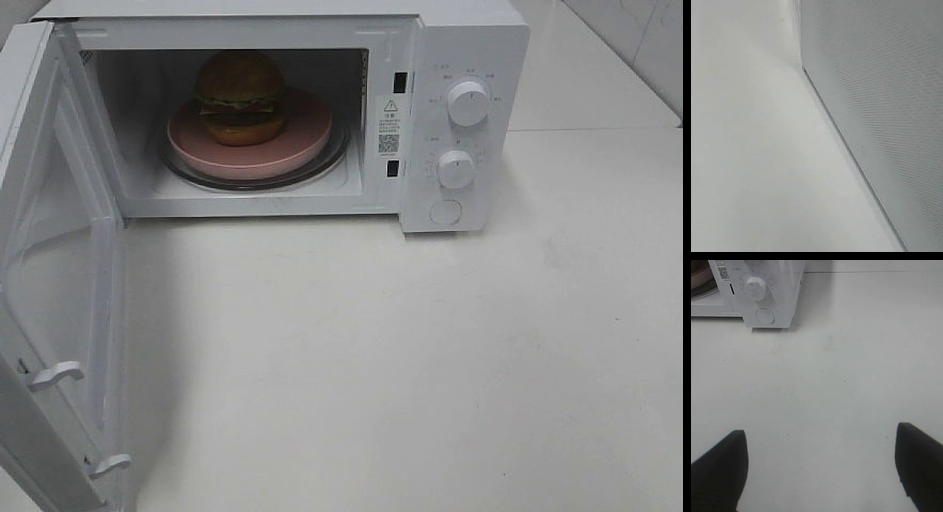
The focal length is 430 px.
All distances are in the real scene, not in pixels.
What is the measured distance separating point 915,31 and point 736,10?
1.315 feet

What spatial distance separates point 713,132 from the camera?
1.532 feet

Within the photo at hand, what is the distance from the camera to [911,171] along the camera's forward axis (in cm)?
33.6

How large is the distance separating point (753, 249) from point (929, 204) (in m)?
0.157

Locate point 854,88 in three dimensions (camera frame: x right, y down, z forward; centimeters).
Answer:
(3.4, -3.5, 39.5)

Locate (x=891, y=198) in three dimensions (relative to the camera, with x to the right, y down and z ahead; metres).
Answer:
(0.065, 0.064, 0.388)

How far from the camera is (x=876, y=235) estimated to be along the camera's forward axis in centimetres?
39.2

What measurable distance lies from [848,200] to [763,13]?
0.324 metres

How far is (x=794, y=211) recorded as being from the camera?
0.406 metres

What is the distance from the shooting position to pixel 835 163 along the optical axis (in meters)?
0.444

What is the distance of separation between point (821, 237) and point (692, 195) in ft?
0.432

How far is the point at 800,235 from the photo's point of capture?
0.390 m

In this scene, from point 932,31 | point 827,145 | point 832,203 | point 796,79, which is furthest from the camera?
point 796,79

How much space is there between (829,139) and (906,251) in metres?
0.139

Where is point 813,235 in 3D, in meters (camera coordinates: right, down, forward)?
(-0.004, 0.099, 0.390)

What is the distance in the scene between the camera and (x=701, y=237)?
38.6cm

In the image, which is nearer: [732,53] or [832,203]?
[832,203]

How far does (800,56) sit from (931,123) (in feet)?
0.962

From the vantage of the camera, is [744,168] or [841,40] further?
[744,168]

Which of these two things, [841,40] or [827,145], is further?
[827,145]

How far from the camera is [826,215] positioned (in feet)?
1.324

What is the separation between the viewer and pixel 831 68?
0.438m

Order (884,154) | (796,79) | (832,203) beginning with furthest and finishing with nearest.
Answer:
(796,79), (832,203), (884,154)
